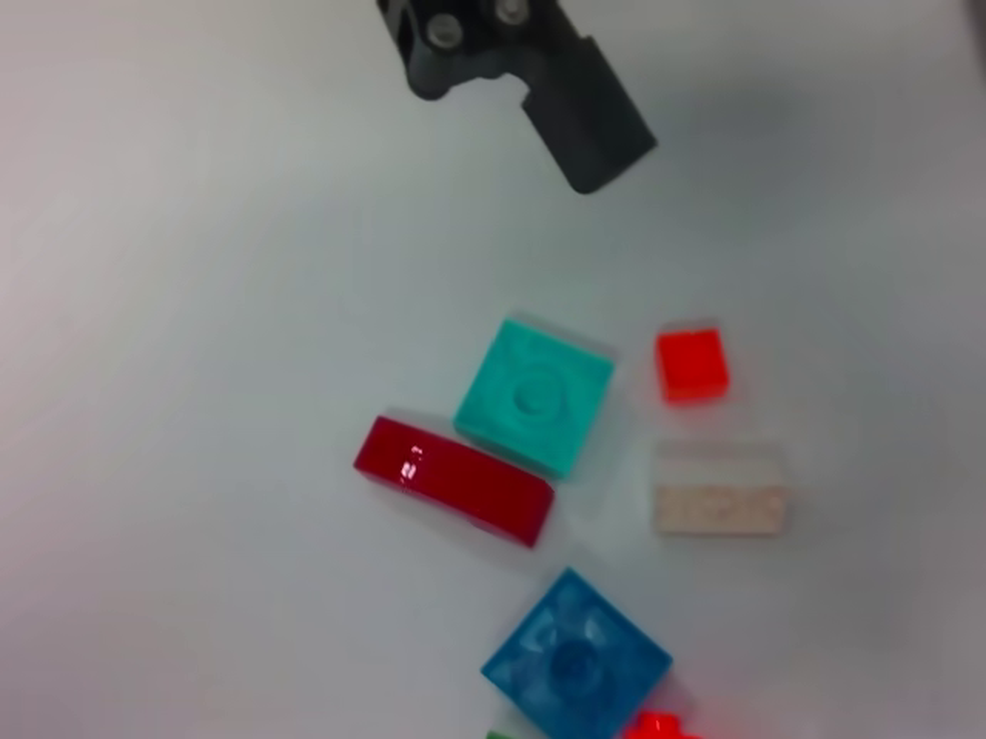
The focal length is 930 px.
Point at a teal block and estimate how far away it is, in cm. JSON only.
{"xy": [529, 408], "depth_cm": 23.5}
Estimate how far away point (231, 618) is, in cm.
23.0
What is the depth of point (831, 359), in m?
0.25
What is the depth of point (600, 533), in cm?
23.3
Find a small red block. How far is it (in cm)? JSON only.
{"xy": [509, 501], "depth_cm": 22.7}
